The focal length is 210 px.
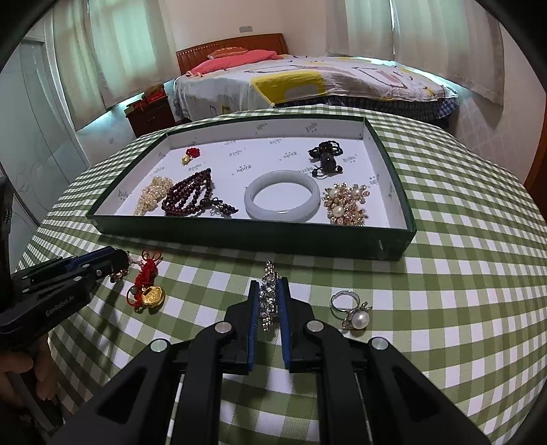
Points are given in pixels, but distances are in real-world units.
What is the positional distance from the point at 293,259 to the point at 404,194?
0.325 feet

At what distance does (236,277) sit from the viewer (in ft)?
0.490

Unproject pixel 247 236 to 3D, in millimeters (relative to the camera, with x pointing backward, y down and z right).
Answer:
(-146, 1, -14)

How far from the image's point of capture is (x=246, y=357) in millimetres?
62

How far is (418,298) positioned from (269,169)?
197 millimetres

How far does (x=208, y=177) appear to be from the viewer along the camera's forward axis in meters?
0.225

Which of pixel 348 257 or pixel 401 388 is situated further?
pixel 348 257

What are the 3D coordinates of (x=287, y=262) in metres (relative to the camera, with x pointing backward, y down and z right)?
(-0.151, 0.019, 0.015)

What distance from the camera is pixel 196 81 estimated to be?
0.925 m

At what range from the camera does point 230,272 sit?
0.498 ft

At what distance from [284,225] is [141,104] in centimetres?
226.9

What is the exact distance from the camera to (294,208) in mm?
175

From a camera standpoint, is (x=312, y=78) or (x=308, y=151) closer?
(x=308, y=151)

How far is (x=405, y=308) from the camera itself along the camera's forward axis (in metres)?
0.112

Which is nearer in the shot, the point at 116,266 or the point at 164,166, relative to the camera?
the point at 116,266

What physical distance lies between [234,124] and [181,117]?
2233 millimetres

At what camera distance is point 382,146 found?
0.584 ft
